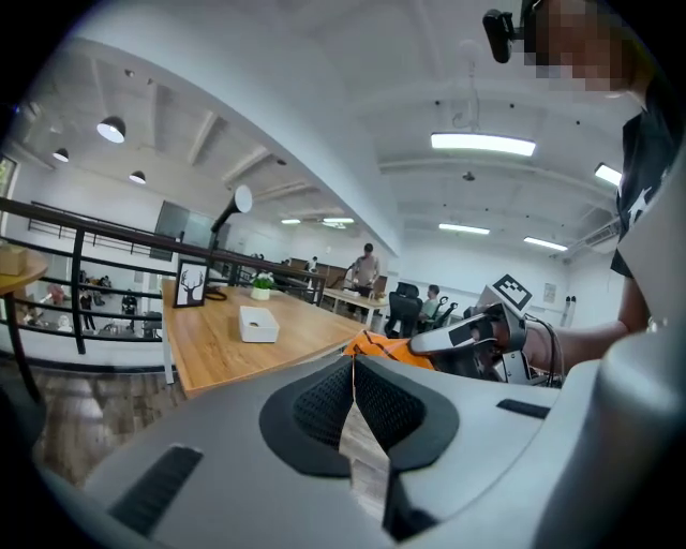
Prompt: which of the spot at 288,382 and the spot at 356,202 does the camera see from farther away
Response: spot at 356,202

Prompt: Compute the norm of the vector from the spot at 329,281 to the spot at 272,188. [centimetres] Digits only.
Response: 376

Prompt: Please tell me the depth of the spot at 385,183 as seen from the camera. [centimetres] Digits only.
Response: 339

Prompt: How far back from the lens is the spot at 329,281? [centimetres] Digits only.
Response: 576

